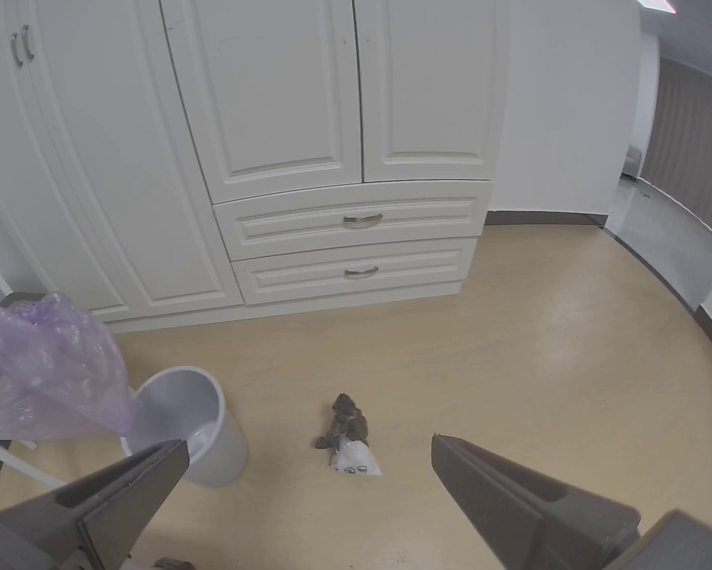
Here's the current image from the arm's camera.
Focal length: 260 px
- Out of pixel (339, 417) and pixel (114, 302), which is closer in?
= pixel (339, 417)
- Out of pixel (252, 271) and pixel (439, 413), which is closer in?
= pixel (439, 413)
- What's the depth to pixel (108, 446) (metres)? Just the number.
= 0.469
- Less than 0.9 meters from the camera: is that where pixel (178, 178) is? (Y/N)
= Y
